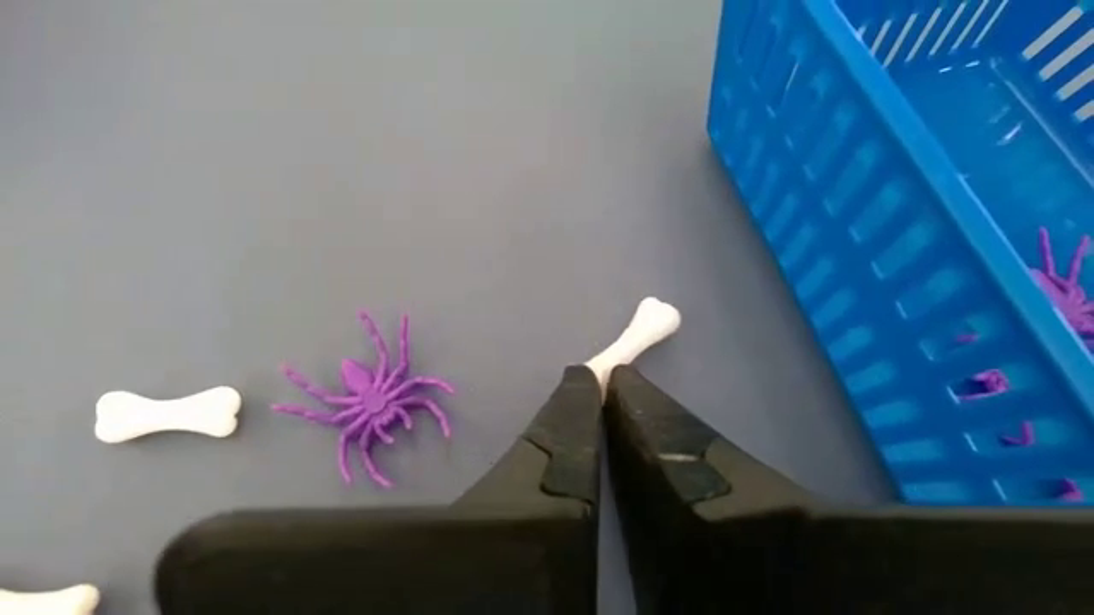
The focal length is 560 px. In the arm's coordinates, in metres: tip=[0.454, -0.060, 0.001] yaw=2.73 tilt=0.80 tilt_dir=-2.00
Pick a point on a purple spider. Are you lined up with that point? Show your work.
Purple spider: at (378, 400)
Where the gripper would land if lowered straight down: (601, 404)
Gap right in the image ≈ -0.044 m
Gap up in the image ≈ -0.001 m
Image right, in the arm's axes = (cos(yaw), sin(yaw)) = (cos(2.73), sin(2.73)) = (-0.916, 0.400)
Image up, in the arm's axes = (-sin(yaw), cos(yaw)) = (-0.400, -0.916)
Move = gap right · image right + gap up · image up = -0.044 · (-0.916, 0.400) + (-0.001) · (-0.400, -0.916) = (0.041, -0.017) m
Goal = tip + move = (0.454, -0.060) + (0.041, -0.017) = (0.495, -0.077) m
Length of the move = √(0.041² + (-0.017)²) = 0.044 m
Lined up (within 0.02 m)? 0.044 ≥ 0.02, so no
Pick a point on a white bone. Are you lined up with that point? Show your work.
White bone: at (130, 415)
Where the gripper would land if lowered straight down: (601, 404)
Gap right in the image ≈ -0.089 m
Gap up in the image ≈ -0.005 m
Image right, in the arm's axes = (cos(yaw), sin(yaw)) = (cos(2.73), sin(2.73)) = (-0.916, 0.400)
Image up, in the arm's axes = (-sin(yaw), cos(yaw)) = (-0.400, -0.916)
Move = gap right · image right + gap up · image up = -0.089 · (-0.916, 0.400) + (-0.005) · (-0.400, -0.916) = (0.084, -0.031) m
Goal = tip + move = (0.454, -0.060) + (0.084, -0.031) = (0.538, -0.091) m
Length of the move = √(0.084² + (-0.031)²) = 0.090 m
Lined up (within 0.02 m)? 0.090 ≥ 0.02, so no
